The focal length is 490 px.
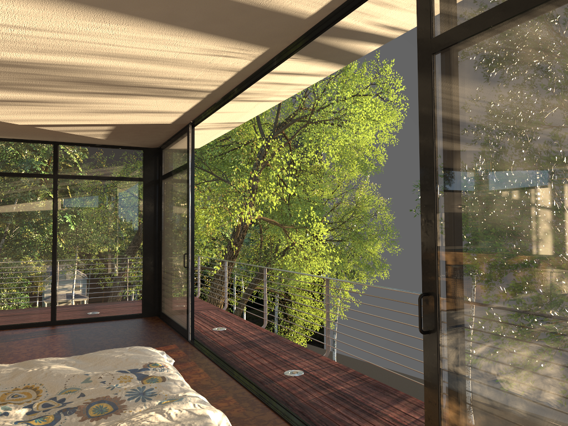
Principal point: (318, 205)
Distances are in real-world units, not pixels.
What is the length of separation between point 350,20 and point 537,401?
229 centimetres

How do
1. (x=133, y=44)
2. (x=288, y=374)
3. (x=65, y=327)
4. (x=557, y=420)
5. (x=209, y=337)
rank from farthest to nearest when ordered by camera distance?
(x=65, y=327), (x=209, y=337), (x=288, y=374), (x=133, y=44), (x=557, y=420)

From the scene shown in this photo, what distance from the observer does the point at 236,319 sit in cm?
683

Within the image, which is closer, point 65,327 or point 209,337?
point 209,337

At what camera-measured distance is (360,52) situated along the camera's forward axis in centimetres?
376

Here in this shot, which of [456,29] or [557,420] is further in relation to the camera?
[456,29]

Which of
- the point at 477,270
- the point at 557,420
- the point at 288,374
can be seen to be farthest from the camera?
the point at 288,374

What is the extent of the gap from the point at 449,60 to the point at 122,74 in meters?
2.35

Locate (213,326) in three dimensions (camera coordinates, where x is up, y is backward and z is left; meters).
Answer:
(-1.57, -6.37, 1.37)

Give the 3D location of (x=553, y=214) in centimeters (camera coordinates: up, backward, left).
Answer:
(-3, -153, -73)

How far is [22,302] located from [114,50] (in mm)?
4966

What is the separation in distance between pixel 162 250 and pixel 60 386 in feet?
16.3

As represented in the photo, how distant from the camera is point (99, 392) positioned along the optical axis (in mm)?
2057

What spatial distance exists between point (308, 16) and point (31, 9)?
1.37m

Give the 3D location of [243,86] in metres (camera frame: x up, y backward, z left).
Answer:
(1.02, -4.20, 0.64)

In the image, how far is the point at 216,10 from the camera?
2492 mm

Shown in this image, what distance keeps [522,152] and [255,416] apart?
258 centimetres

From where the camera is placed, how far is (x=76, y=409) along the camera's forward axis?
1851mm

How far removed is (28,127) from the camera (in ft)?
15.5

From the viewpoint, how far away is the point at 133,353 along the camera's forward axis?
8.85 feet

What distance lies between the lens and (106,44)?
2.75 m

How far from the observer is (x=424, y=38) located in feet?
6.79

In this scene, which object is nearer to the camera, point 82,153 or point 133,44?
point 133,44
